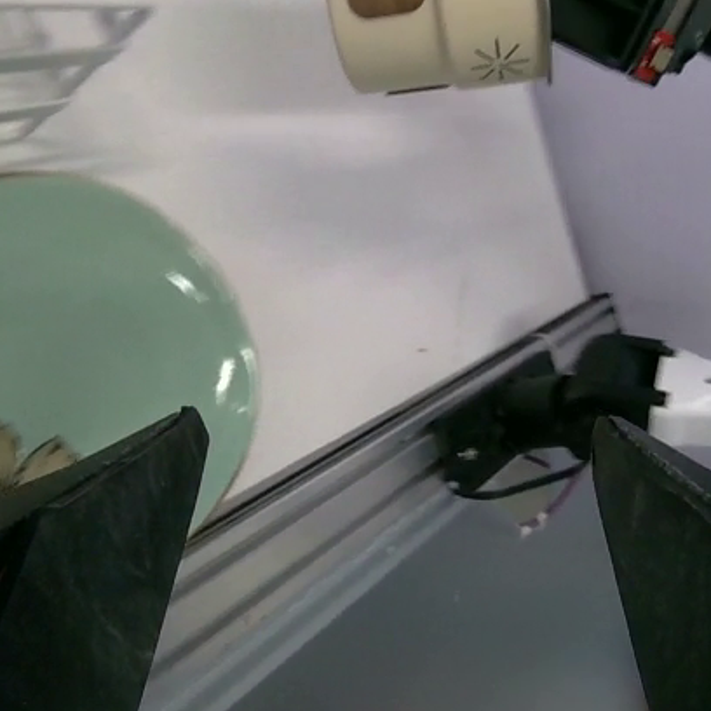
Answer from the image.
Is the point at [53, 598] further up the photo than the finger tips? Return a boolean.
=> False
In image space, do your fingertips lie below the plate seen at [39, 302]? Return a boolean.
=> True
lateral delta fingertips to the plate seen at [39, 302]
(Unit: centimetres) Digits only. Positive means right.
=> -18.2
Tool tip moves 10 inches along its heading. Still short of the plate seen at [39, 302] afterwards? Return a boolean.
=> False
